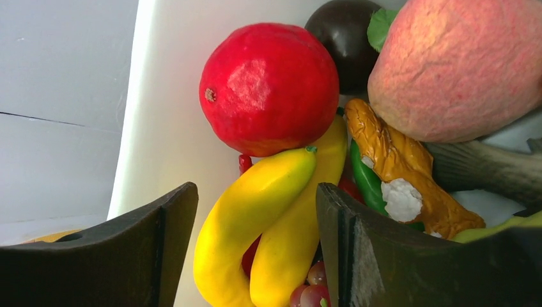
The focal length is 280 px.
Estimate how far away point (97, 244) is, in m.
0.067
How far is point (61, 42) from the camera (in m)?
0.194
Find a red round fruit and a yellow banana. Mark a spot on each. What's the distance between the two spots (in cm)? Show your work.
Red round fruit: pixel (270, 80), depth ≈ 12.0 cm
Yellow banana: pixel (262, 193), depth ≈ 14.8 cm
Gap in the image plane ≈ 5.3 cm
Depth gap = 14.8 - 12.0 = 2.8 cm
Distance = sqrt(gap in the image plane^2 + depth gap^2) = sqrt(5.3^2 + 2.8^2) = 6.0 cm
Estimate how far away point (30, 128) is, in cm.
28.1
